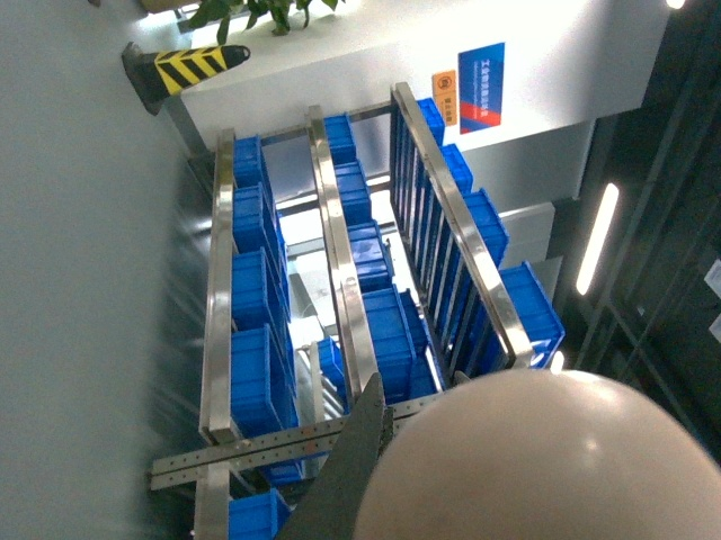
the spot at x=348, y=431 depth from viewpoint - 9 cm
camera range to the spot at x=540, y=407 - 7 cm
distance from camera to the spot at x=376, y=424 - 9 cm
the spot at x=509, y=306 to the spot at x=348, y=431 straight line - 172 cm
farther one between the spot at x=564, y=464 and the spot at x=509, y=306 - the spot at x=509, y=306
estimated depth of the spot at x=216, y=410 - 165 cm
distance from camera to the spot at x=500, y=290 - 178 cm
